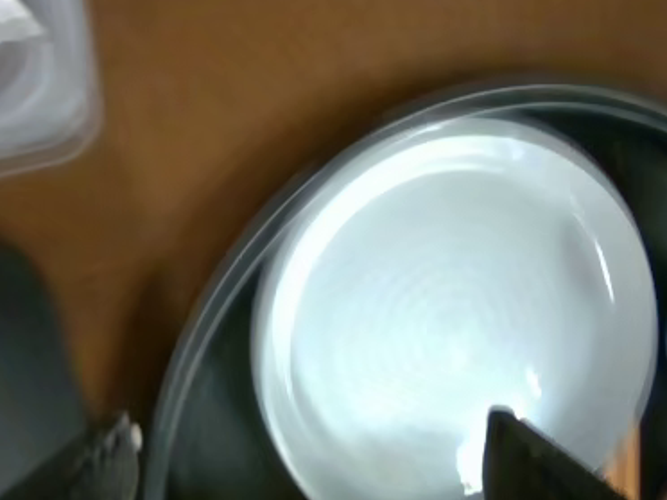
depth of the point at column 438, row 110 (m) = 0.252
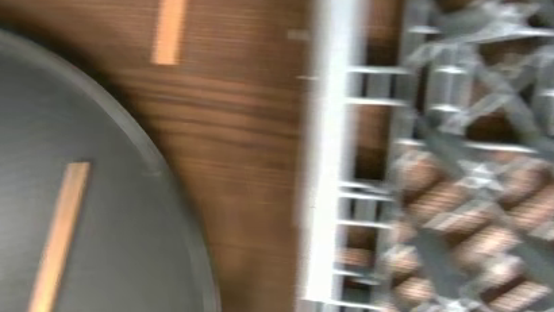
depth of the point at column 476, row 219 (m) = 0.256
